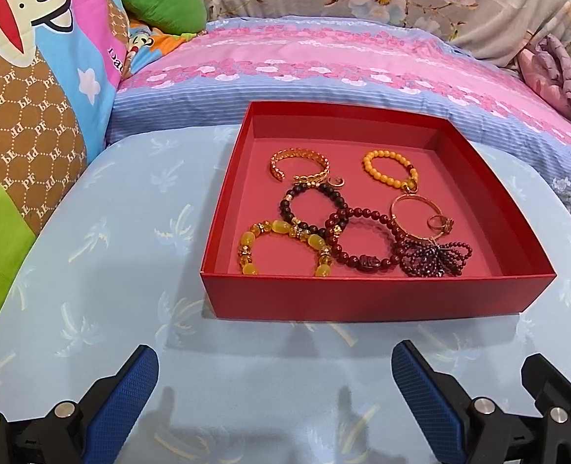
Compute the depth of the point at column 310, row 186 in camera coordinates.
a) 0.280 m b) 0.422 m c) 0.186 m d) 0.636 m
a
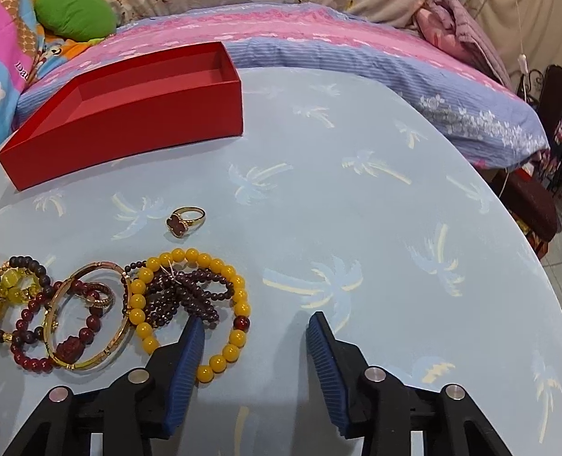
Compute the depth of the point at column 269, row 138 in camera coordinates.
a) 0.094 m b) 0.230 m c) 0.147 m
b
